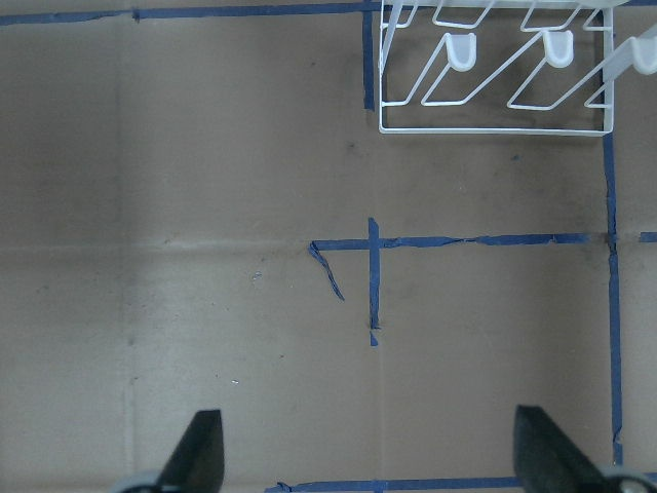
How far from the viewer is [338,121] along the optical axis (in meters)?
0.481

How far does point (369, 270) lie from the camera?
47.9cm

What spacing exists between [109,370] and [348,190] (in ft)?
0.984

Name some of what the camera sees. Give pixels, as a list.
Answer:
- rack (493, 72)

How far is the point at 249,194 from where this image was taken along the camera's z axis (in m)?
0.480

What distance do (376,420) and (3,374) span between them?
37.8 cm

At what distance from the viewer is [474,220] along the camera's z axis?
479 millimetres

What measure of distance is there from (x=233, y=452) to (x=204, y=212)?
0.242 metres

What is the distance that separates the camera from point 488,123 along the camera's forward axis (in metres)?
0.479

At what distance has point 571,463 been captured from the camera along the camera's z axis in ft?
0.368

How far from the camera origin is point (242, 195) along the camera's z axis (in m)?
0.480

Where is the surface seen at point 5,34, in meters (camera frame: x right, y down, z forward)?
(-0.331, -0.216, 0.482)

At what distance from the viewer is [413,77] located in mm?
480

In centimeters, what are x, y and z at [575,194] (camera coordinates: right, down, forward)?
(24.6, -5.2, 47.9)

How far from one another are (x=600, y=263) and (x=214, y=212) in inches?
15.38
